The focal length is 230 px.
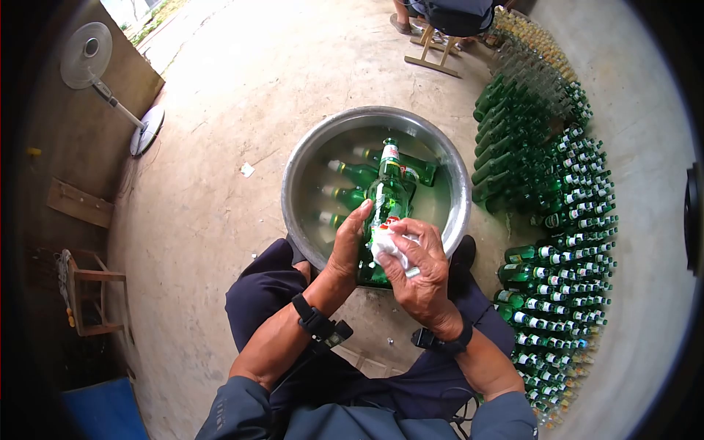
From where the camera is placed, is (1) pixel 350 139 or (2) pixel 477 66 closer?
(1) pixel 350 139

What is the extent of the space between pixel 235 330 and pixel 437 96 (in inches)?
45.92

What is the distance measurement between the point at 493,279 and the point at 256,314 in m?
0.849

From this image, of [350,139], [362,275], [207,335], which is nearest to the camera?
[362,275]

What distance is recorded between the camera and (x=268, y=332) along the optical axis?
282 millimetres

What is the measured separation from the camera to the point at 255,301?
12.39 inches

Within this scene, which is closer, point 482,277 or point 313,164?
point 313,164

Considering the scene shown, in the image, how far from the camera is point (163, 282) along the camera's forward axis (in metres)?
0.756

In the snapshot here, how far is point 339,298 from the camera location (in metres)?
0.324

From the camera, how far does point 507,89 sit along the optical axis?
0.729 m

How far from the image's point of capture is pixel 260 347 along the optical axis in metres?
0.267

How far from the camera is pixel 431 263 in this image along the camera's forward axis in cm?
25.6

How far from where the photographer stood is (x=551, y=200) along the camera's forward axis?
0.716 m

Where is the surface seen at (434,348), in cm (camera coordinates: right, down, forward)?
(11.7, 19.8, 29.5)

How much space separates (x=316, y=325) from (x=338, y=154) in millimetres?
456

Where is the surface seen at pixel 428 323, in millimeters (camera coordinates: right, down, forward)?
(90, 135, 265)

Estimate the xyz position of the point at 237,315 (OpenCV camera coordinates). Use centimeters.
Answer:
(-20.2, 15.7, 31.2)

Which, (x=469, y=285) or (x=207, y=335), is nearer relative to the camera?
(x=469, y=285)

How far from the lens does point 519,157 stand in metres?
0.673

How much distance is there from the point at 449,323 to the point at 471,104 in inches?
43.03

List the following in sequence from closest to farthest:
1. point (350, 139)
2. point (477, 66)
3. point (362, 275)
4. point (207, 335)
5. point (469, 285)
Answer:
1. point (362, 275)
2. point (469, 285)
3. point (350, 139)
4. point (207, 335)
5. point (477, 66)

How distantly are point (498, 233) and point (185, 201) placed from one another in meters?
1.402

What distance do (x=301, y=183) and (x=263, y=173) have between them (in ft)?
1.310
